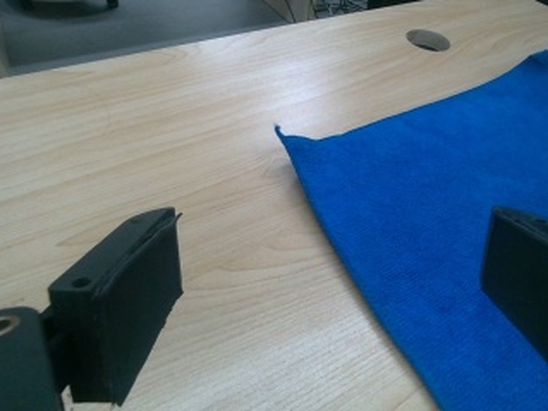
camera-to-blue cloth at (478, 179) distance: 0.256 m
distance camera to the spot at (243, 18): 1.686 m
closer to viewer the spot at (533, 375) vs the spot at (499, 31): The spot at (533, 375)
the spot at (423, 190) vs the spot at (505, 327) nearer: The spot at (505, 327)
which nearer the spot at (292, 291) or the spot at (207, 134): The spot at (292, 291)
